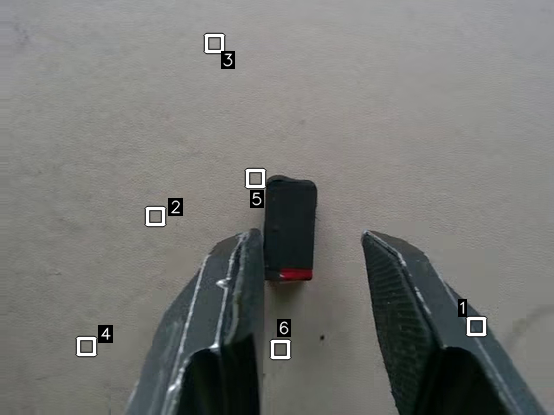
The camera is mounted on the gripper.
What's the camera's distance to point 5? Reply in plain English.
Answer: Approximately 12.0 cm.
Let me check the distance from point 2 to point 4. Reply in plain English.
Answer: Roughly 4.5 cm.
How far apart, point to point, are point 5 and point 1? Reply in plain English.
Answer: The distance is about 8.0 cm.
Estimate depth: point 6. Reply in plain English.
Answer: About 10.6 cm from the camera.
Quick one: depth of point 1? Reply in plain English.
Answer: Its depth is about 6.1 cm.
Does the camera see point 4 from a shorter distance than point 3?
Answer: Yes.
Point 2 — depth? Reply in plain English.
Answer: I'd estimate 11.4 cm.
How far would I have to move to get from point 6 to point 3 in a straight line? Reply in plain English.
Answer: It's about 11.4 cm.
